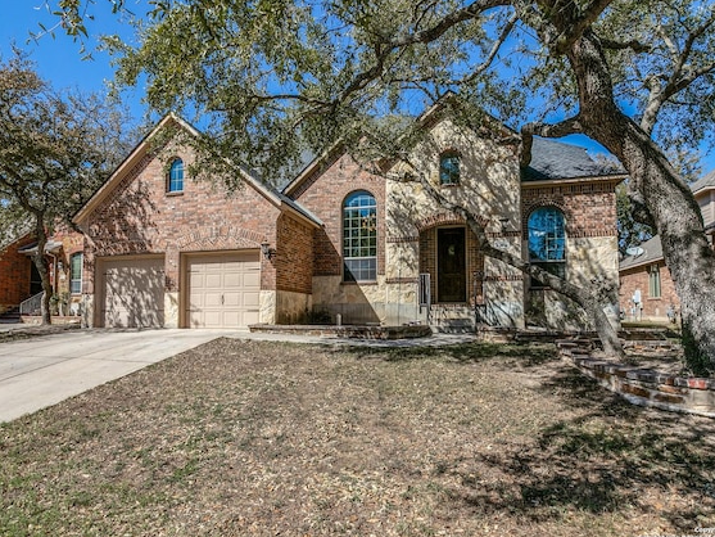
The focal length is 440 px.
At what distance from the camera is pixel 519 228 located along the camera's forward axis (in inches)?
528

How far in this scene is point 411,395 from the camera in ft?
19.9

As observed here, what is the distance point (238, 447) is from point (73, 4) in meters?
4.21

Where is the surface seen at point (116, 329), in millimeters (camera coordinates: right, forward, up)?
(-7494, 13463, -1891)

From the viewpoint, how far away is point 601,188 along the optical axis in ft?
45.6

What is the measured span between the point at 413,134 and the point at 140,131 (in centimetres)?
1716

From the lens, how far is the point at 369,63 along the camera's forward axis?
28.8ft

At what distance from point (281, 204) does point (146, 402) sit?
7626mm

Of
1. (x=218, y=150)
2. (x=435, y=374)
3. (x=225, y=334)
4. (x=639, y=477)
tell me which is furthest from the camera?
(x=225, y=334)

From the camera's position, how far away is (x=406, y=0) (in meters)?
7.97

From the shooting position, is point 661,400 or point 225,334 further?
point 225,334

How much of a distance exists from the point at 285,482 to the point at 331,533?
829mm

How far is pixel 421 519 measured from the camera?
11.2 ft

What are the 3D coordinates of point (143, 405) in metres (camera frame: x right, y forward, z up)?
(-2.88, 5.83, -1.83)

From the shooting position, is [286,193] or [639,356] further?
[286,193]

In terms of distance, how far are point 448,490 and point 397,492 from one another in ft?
1.43

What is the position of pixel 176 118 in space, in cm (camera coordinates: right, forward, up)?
(-522, 1257, 431)

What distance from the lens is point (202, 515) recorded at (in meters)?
3.51

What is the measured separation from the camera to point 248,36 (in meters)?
6.01

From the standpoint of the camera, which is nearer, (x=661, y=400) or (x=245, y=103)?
(x=661, y=400)

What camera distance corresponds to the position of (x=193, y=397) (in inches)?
239

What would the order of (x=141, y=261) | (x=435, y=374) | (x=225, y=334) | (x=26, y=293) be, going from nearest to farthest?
1. (x=435, y=374)
2. (x=225, y=334)
3. (x=141, y=261)
4. (x=26, y=293)

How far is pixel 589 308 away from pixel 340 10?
615 cm
